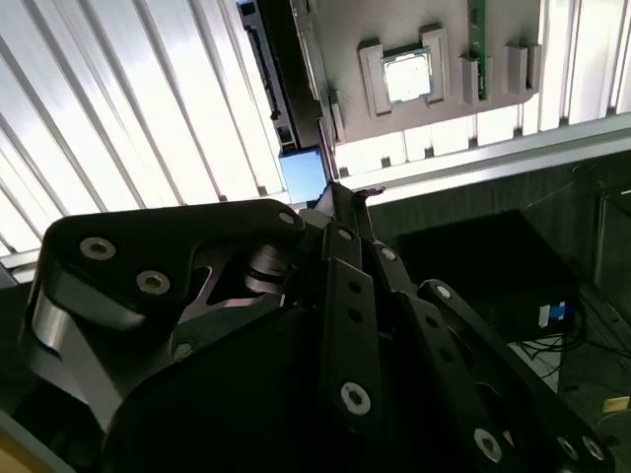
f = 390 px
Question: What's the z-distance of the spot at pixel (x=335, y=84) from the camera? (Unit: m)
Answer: About 0.313 m.

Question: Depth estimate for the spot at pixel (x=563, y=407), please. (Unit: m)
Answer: Maybe 0.090 m.

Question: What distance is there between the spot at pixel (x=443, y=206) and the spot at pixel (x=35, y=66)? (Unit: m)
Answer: It's about 1.181 m.

